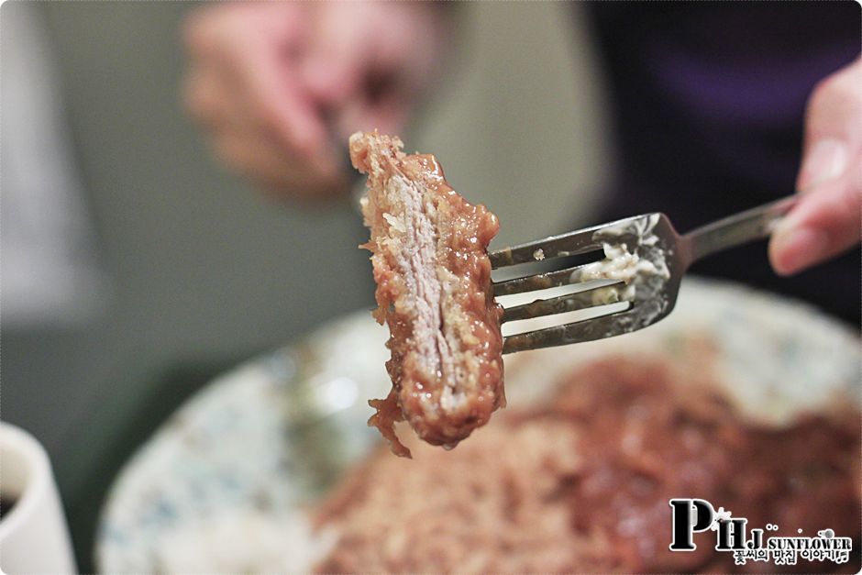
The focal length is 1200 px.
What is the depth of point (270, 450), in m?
0.323
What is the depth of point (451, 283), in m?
0.214
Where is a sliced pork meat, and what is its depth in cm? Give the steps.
Location: (430, 296)
Opposite edges: (394, 137), (455, 445)
Size in pixels = √((455 - 394)² + (445 - 137)²) = 314 px
Physical size ≈ 5.6 cm
Depth = focal length × physical size / size in pixels = 1200 × 5.6 / 314 = 21.4 cm
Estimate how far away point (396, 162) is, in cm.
21.6
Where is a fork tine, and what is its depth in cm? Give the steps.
Location: (576, 331)
Opposite edges: (502, 346), (647, 324)
Size in pixels = √((647 - 502)² + (346 - 324)²) = 147 px
Physical size ≈ 2.7 cm
Depth = focal length × physical size / size in pixels = 1200 × 2.7 / 147 = 22.0 cm
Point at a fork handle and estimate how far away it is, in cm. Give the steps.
Location: (736, 229)
Opposite edges: (688, 249), (795, 204)
Size in pixels = √((795 - 688)² + (249 - 204)²) = 116 px
Physical size ≈ 2.4 cm
Depth = focal length × physical size / size in pixels = 1200 × 2.4 / 116 = 24.8 cm
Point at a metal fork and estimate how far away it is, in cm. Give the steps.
Location: (621, 273)
Opposite edges: (502, 317), (794, 202)
Size in pixels = √((794 - 502)² + (317 - 202)²) = 314 px
Physical size ≈ 5.8 cm
Depth = focal length × physical size / size in pixels = 1200 × 5.8 / 314 = 22.2 cm
